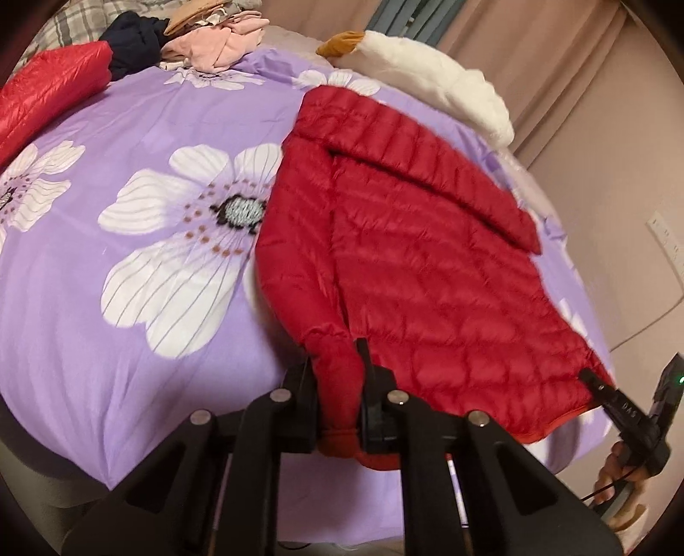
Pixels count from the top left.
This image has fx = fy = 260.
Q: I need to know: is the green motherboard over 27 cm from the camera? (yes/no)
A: not visible
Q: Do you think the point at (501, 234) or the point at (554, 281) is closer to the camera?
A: point at (501, 234)
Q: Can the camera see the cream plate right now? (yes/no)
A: no
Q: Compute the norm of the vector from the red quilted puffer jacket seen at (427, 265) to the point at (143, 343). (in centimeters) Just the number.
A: 21.7
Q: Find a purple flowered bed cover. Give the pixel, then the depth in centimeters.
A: (128, 321), 11.8 cm
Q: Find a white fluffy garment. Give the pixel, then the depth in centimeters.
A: (440, 81), 51.1 cm
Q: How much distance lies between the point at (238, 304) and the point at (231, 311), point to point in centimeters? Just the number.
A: 0.7
